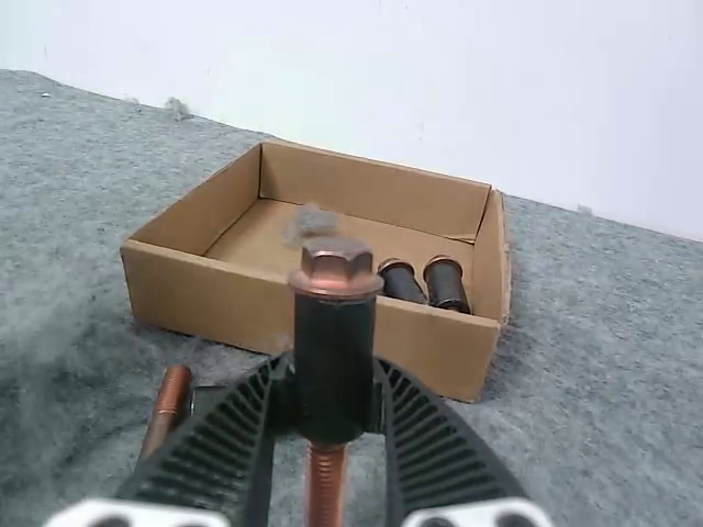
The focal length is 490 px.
Input: Give me the range from the camera to the copper bolt at (335, 271). Use mm.
Output: roughly 103mm
Input: Can you tell me whether the cardboard box at (276, 300) or the black sleeve at (332, 363) is closer to the camera?
Output: the black sleeve
Input: Distance, the cardboard box at (276, 300) to the copper bolt at (335, 271) in mm?
Output: roughly 103mm
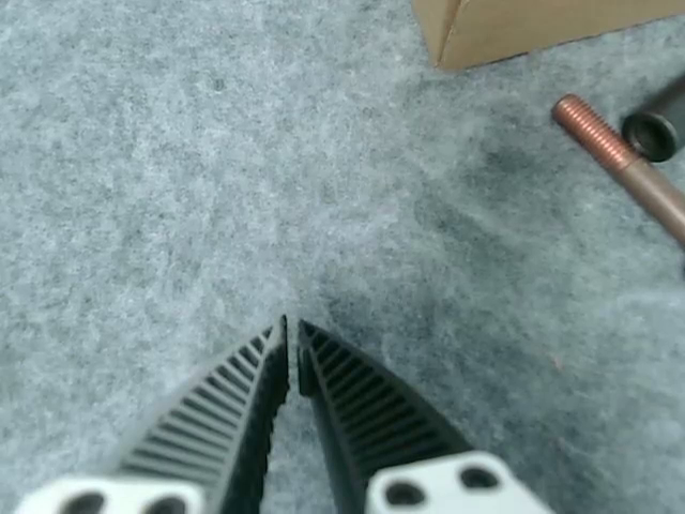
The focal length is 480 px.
Input: Give me the range from the camera to the point at (563, 260). Use mm.
Output: roughly 148mm
Input: Distance, the bolt at (626, 177) to the point at (417, 96) in mm?
Output: roughly 69mm
